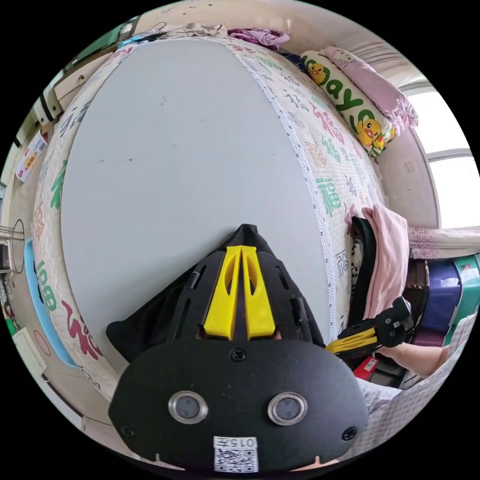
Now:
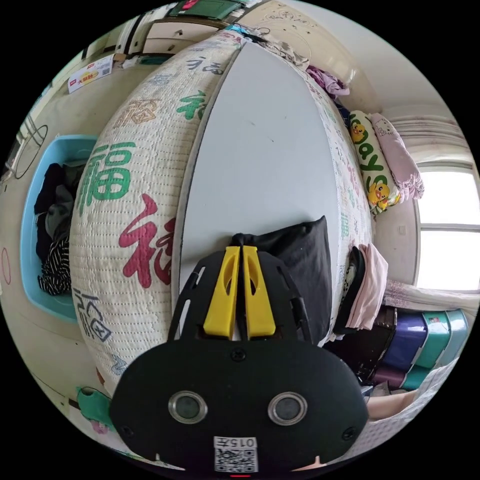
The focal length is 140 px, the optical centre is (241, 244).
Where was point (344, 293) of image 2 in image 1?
[353, 281]
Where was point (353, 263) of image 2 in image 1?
[358, 239]
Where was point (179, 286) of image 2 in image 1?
[107, 360]
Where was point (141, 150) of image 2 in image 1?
[47, 264]
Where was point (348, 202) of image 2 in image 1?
[327, 159]
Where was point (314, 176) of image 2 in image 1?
[232, 156]
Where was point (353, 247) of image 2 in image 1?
[353, 218]
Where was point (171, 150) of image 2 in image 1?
[58, 252]
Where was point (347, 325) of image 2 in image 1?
[365, 317]
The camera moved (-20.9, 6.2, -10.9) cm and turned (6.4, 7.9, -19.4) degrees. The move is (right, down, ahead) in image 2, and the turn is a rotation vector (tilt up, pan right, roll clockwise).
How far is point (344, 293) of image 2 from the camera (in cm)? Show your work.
Same point in image 1: (353, 281)
Lens distortion: too large to triangulate
Estimated depth ≈ 53.1 cm
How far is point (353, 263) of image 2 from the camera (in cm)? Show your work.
Same point in image 1: (358, 239)
Lens distortion: too large to triangulate
Estimated depth ≈ 53.4 cm
